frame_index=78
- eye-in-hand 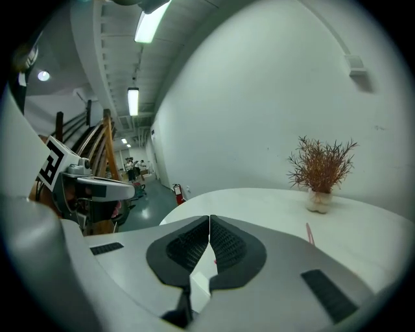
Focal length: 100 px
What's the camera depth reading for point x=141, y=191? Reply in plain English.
Point x=141, y=191 appears at a camera distance of 2539 mm.
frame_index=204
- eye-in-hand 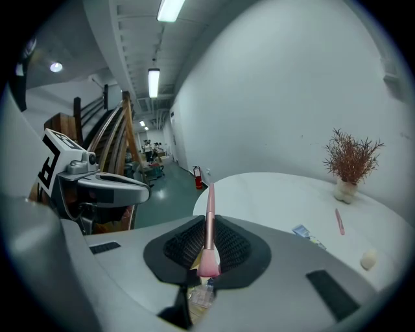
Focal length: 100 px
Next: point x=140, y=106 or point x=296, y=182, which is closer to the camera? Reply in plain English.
In the comparison between point x=140, y=106 and point x=296, y=182, the closer to the camera is point x=296, y=182.
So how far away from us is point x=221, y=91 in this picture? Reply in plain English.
Point x=221, y=91 is at a depth of 878 mm.
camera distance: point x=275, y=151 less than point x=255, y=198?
No
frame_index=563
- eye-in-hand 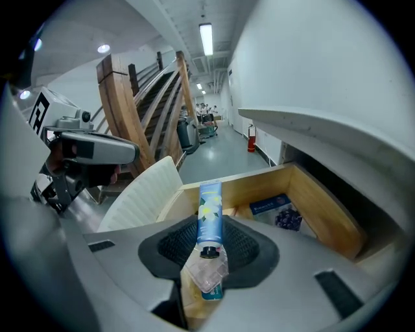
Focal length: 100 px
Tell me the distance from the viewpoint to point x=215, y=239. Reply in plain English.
Relative to the camera, point x=215, y=239 sits at a depth of 90 mm.
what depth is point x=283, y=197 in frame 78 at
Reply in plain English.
The camera sees point x=283, y=197 in frame 78 at a depth of 396 mm.
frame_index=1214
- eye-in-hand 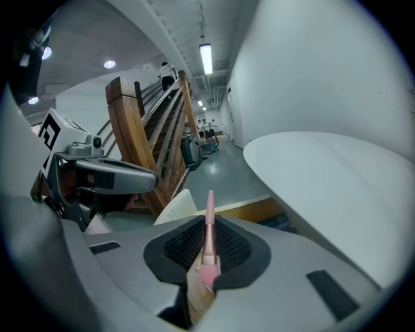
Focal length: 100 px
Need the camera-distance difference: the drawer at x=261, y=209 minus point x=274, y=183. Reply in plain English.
The range offset of the drawer at x=261, y=209 beyond point x=274, y=183 is 158 mm.
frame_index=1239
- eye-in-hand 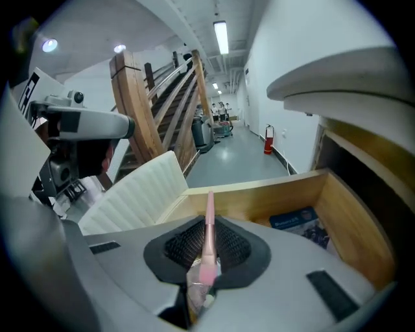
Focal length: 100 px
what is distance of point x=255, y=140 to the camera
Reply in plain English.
Point x=255, y=140 lies at roughly 2306 mm from the camera.
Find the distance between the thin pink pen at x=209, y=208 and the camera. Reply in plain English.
The z-distance from the camera to the thin pink pen at x=209, y=208 is 127 mm.
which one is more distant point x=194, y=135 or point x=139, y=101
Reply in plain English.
In terms of distance to the camera, between point x=194, y=135 and point x=139, y=101 the larger belongs to point x=194, y=135.
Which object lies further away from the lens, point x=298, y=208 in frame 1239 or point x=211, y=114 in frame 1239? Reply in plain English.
Of point x=298, y=208 in frame 1239 and point x=211, y=114 in frame 1239, the one sitting further away is point x=211, y=114 in frame 1239.
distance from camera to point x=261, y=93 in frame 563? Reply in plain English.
The z-distance from the camera to point x=261, y=93 in frame 563 is 1097 mm.
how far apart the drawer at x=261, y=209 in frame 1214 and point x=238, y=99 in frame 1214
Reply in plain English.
Measured in 3D, the distance from the drawer at x=261, y=209 in frame 1214 to point x=238, y=99 in frame 1214 is 2609 mm.
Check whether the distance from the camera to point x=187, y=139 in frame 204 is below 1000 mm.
No
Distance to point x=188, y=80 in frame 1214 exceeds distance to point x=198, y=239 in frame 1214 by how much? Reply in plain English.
The difference in camera distance, point x=188, y=80 in frame 1214 minus point x=198, y=239 in frame 1214, is 2445 mm.
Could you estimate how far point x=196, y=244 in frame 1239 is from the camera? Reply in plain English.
In camera coordinates, point x=196, y=244 in frame 1239 has a depth of 82 mm.
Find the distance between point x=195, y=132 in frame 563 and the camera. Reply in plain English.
The z-distance from the camera to point x=195, y=132 in frame 563 is 2205 mm.
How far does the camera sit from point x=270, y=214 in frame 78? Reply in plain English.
From the look of it, point x=270, y=214 in frame 78 is 314 mm from the camera.
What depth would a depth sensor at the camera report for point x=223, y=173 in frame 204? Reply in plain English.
Measured from the camera, point x=223, y=173 in frame 204 is 1266 mm away.
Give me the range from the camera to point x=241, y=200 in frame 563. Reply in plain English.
The distance from the camera to point x=241, y=200 in frame 563 is 236 mm.
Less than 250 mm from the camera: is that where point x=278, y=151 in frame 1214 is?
Yes
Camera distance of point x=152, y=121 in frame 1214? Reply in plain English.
Relative to the camera, point x=152, y=121 in frame 1214 sits at a depth of 1013 mm.
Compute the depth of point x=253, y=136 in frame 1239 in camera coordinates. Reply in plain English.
Point x=253, y=136 in frame 1239 appears at a camera distance of 2614 mm.
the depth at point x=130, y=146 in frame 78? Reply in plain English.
The distance from the camera to point x=130, y=146 in frame 78 comes out to 3564 mm.
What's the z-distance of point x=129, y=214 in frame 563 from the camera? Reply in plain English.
The distance between the lens and point x=129, y=214 in frame 563 is 104 mm.
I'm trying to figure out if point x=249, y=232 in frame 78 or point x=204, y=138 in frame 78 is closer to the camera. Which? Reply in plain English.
Of point x=249, y=232 in frame 78 and point x=204, y=138 in frame 78, the camera is closer to point x=249, y=232 in frame 78.
